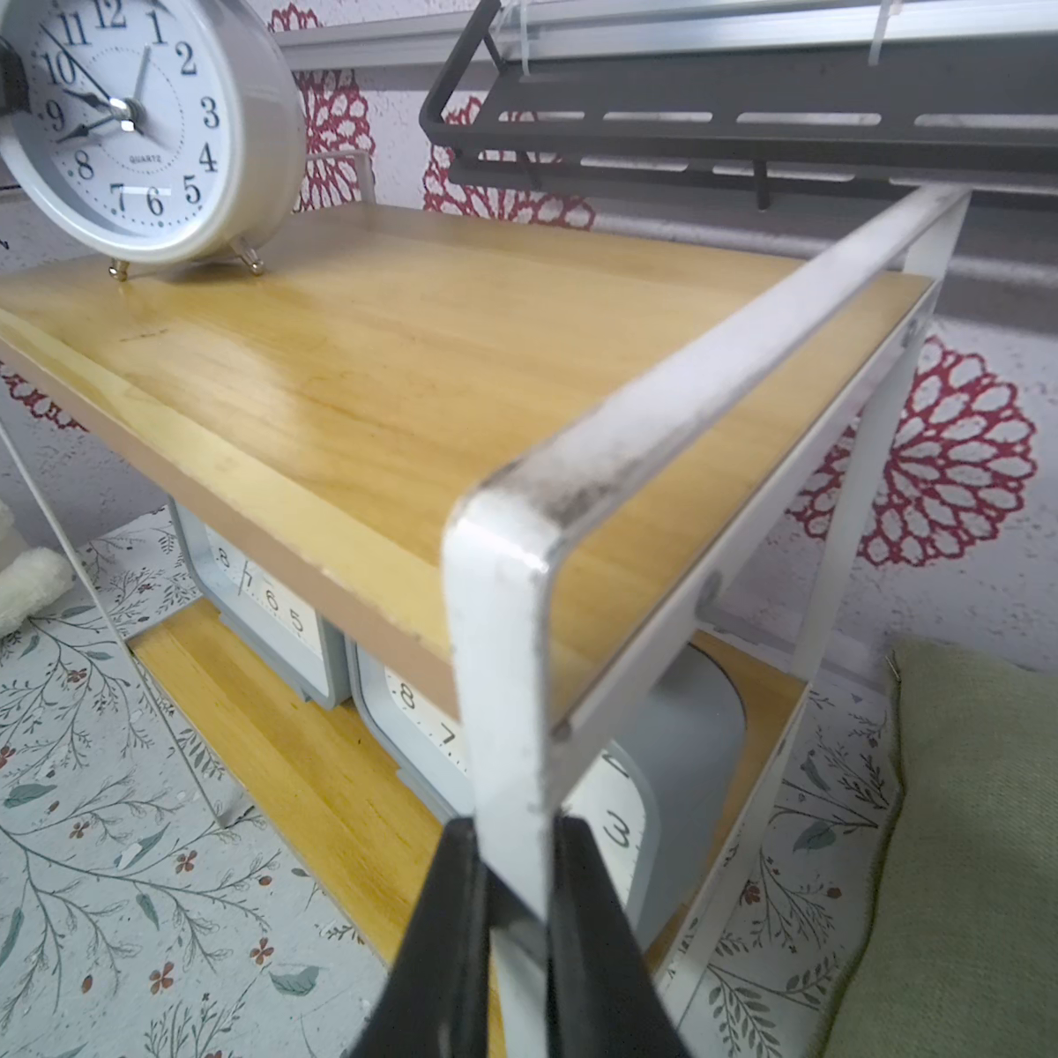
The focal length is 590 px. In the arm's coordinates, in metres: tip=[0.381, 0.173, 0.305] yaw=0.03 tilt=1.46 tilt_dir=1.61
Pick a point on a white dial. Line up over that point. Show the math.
White dial: pixel (156, 145)
Spot straight below the gripper: (520, 855)
Gap right in the image ≈ -0.118 m
Gap up in the image ≈ 0.172 m
Image right, in the arm's axes = (cos(yaw), sin(yaw)) = (cos(0.03), sin(0.03)) = (1.000, 0.030)
Image up, in the arm's axes = (-sin(yaw), cos(yaw)) = (-0.030, 1.000)
Move = gap right · image right + gap up · image up = -0.118 · (1.000, 0.030) + 0.172 · (-0.030, 1.000) = (-0.123, 0.168) m
New position = tip + move = (0.381, 0.173) + (-0.123, 0.168) = (0.258, 0.341) m
Length of the move = √((-0.123)² + 0.168²) = 0.208 m
Lined up before moving (within 0.02 m)? 0.208 ≥ 0.02, so no
